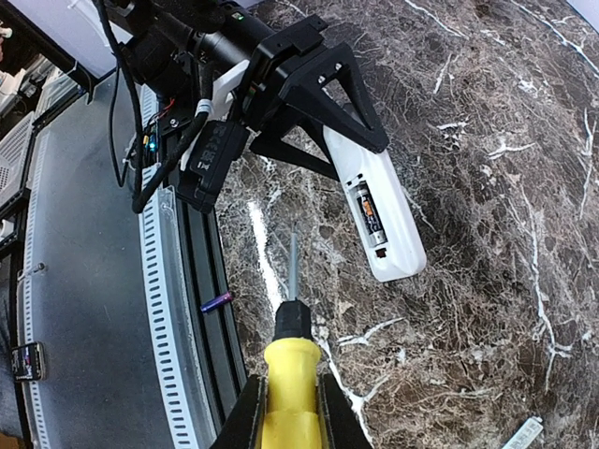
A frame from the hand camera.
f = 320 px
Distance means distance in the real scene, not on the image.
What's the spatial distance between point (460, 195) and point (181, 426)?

The distance is about 0.432 meters.

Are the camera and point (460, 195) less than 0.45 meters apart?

Yes

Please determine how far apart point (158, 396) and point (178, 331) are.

Just about 0.096 meters.

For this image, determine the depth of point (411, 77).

I'd say 0.381 meters.

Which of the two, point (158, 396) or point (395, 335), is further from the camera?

Point (158, 396) is the more distant one.

